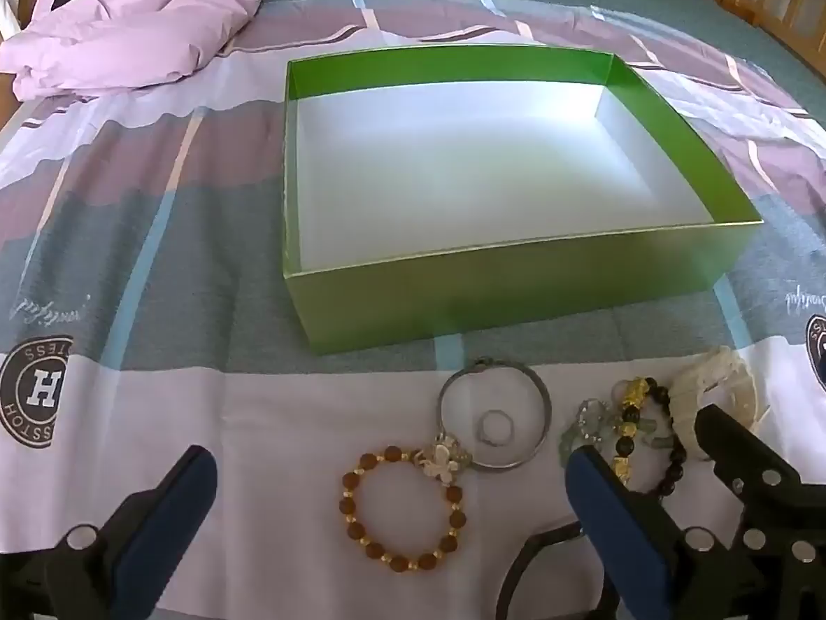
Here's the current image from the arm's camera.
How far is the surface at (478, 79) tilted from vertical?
2 deg

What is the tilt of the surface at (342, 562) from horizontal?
0 deg

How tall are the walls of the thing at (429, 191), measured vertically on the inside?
0.070 m

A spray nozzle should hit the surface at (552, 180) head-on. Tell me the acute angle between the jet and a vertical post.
0 deg

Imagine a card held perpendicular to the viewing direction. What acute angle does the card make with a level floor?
32 deg

